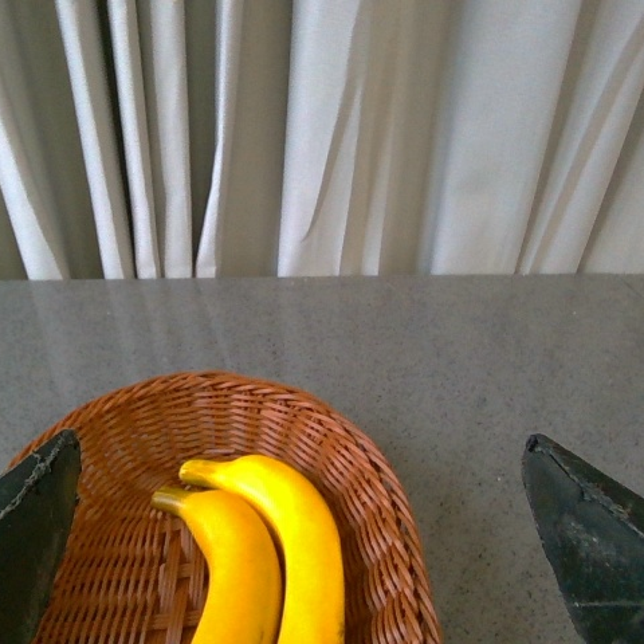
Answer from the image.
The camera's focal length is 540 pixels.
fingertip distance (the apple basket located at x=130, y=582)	25.5 cm.
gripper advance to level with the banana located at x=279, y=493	14.9 cm.
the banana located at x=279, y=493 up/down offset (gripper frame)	Down: 17.3 cm.
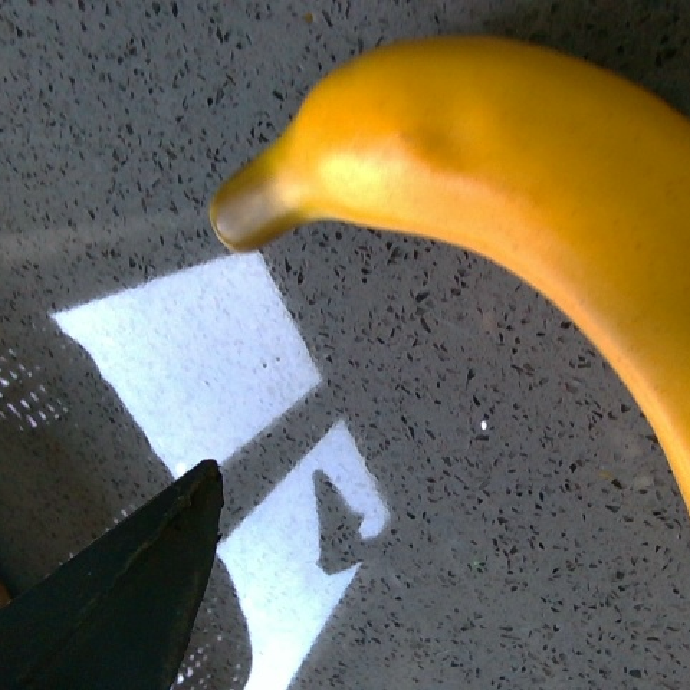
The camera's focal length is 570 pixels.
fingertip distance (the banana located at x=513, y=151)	5.6 cm.
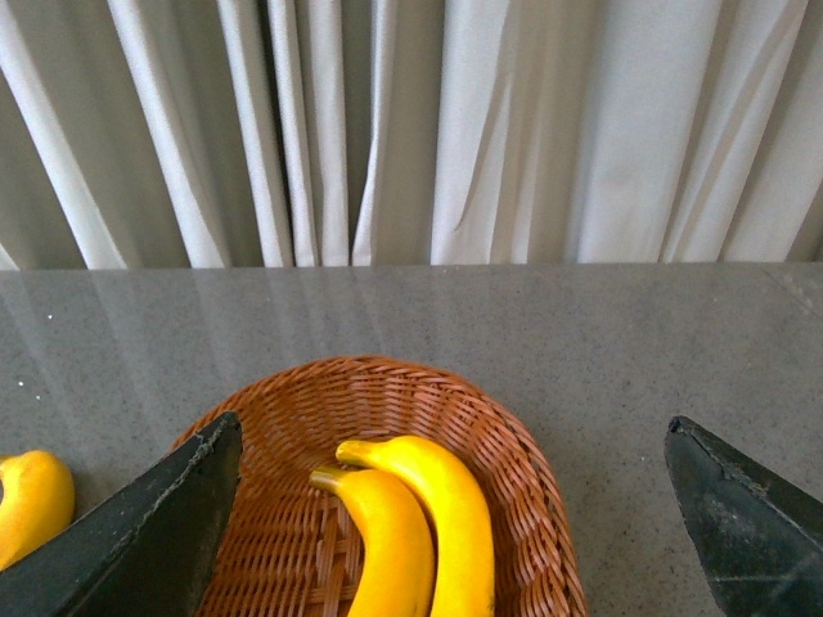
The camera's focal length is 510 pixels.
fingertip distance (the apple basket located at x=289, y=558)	25.6 cm.
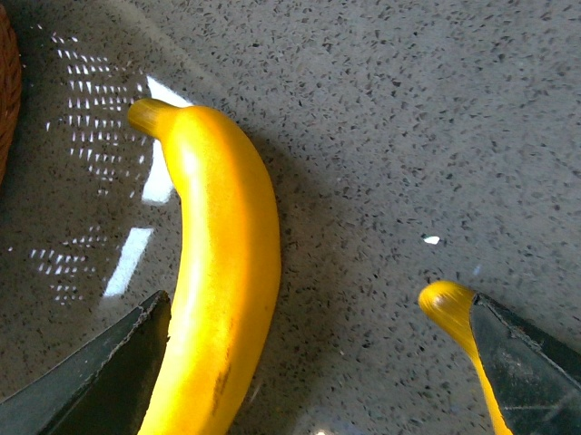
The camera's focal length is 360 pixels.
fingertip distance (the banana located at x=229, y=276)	3.9 cm.
